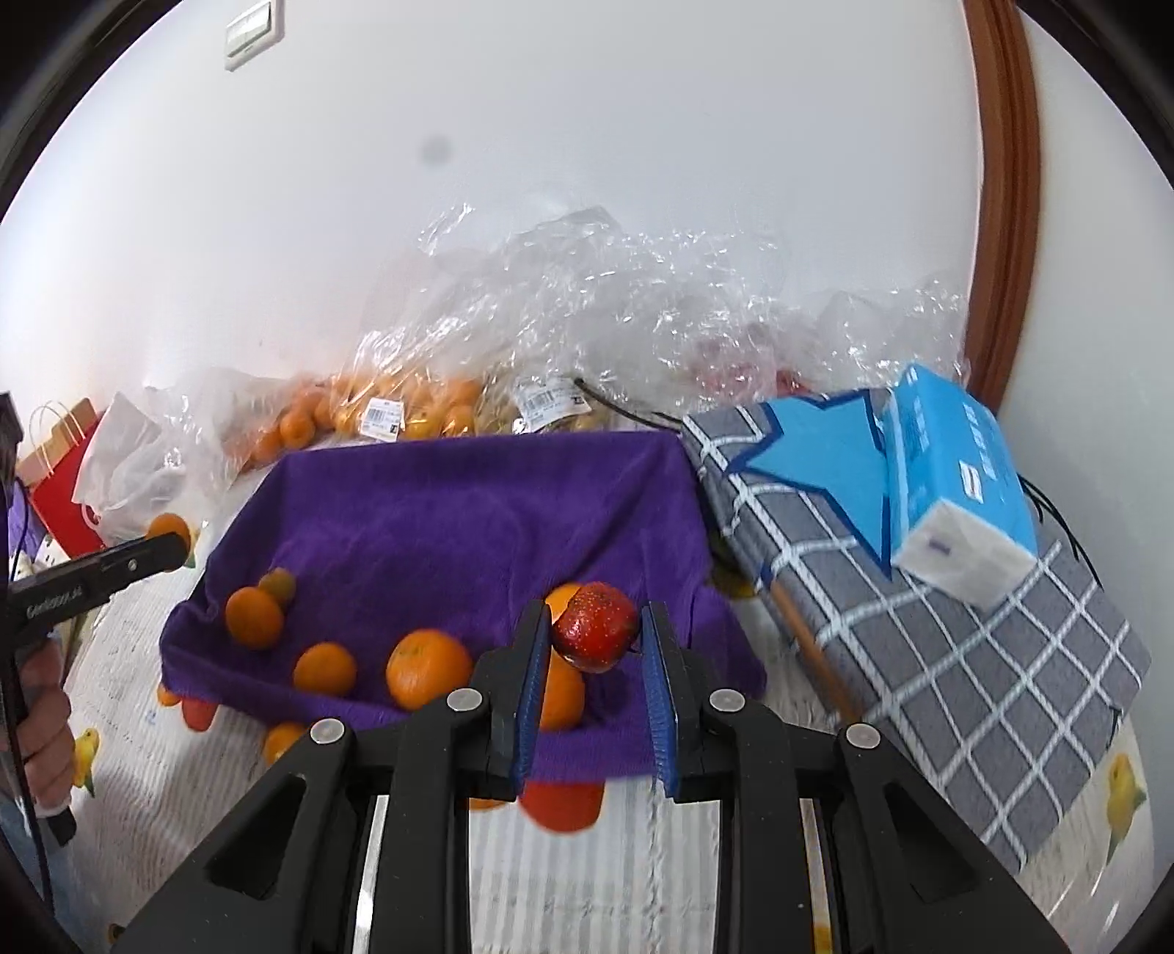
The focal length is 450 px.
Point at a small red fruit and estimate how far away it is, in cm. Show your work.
Location: (596, 627)
Edge pixels: (573, 665), (620, 591)
Apparent size = sqrt((620 - 573)^2 + (665 - 591)^2) = 88 px
Real size ≈ 2.4 cm
Distance from the camera = focal length * real size / apparent size = 450 * 2.4 / 88 = 12.3 cm
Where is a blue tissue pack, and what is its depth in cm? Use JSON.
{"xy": [954, 492], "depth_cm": 17.0}
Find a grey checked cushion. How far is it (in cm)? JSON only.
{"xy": [916, 630], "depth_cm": 17.1}
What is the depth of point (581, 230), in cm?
35.6
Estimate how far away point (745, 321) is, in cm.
35.9
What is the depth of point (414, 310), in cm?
39.4
